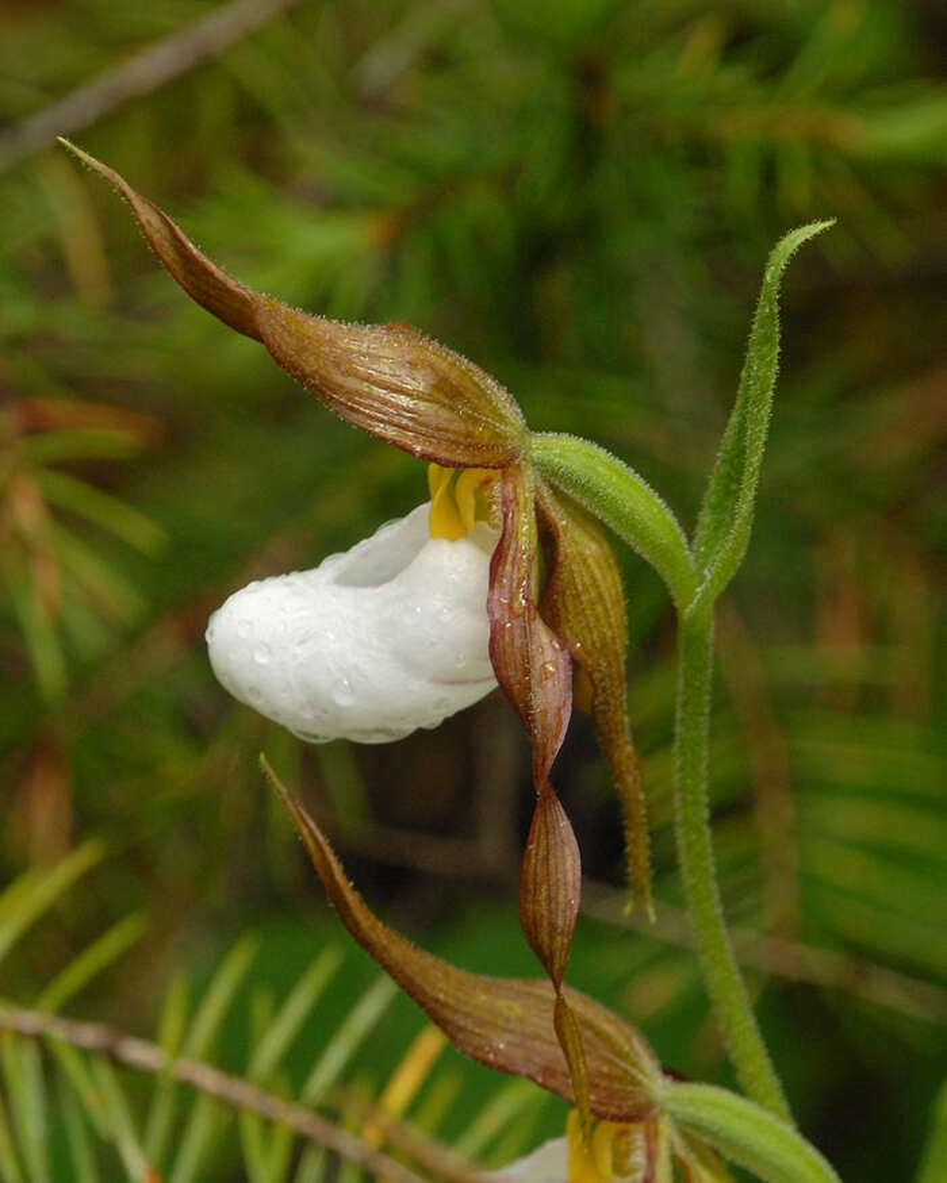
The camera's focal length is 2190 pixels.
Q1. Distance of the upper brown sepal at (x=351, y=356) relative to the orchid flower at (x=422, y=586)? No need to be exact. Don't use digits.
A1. Two centimetres

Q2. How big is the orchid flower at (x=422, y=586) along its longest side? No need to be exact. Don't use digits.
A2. Nine centimetres

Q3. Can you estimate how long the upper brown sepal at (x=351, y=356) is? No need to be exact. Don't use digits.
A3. Five centimetres

